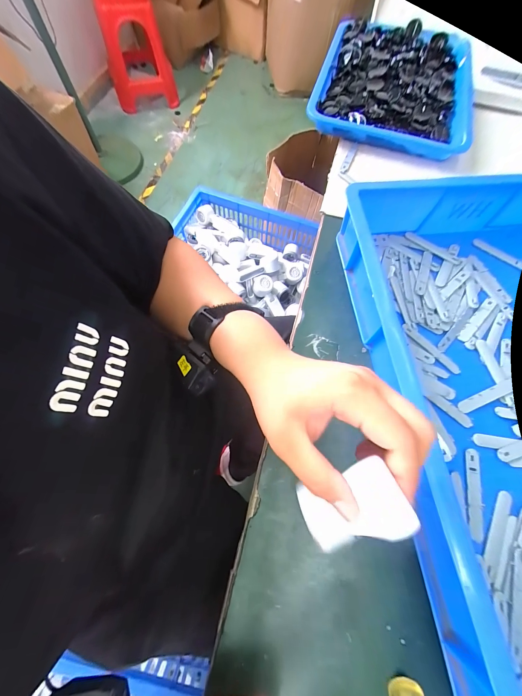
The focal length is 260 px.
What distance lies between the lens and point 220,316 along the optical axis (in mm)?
256

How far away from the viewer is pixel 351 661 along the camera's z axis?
24.5 cm

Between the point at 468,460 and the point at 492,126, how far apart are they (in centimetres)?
83.0

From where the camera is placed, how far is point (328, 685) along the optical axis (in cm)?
23.7

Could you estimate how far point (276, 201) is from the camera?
1002mm

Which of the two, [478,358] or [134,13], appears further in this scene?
[134,13]

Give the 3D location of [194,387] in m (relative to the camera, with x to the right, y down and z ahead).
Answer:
(-0.066, 0.040, 0.257)

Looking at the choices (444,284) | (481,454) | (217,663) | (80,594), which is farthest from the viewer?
(444,284)

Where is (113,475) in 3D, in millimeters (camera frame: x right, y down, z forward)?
(-131, 114, 229)

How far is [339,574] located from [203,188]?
1.04m

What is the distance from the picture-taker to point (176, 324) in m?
0.31

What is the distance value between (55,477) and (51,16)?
7.214 ft

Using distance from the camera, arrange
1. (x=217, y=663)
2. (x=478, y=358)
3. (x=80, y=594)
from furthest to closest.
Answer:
(x=478, y=358)
(x=217, y=663)
(x=80, y=594)

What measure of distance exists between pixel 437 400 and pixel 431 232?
28.7cm

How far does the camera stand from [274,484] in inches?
11.83

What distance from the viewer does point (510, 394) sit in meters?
0.34

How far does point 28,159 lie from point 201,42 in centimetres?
259.8

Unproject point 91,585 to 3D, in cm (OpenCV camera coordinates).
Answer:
(-14.6, 20.5, 22.2)

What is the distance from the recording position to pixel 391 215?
0.40m

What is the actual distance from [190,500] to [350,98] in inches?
32.41

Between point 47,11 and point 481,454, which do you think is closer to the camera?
point 481,454

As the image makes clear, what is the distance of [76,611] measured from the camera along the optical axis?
210 millimetres

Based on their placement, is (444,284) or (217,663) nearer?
(217,663)
